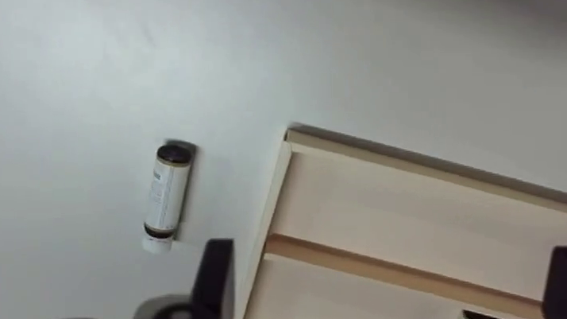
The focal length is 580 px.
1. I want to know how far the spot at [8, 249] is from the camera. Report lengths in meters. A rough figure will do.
Roughly 0.45 m.
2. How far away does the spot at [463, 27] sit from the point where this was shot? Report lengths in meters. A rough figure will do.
Approximately 0.37 m.
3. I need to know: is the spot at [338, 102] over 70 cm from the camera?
no
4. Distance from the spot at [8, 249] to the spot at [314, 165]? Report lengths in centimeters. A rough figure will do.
I'd say 25 cm.
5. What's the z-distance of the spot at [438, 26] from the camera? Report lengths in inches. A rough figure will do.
Depth: 15 in.
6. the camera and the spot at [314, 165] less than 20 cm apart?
no
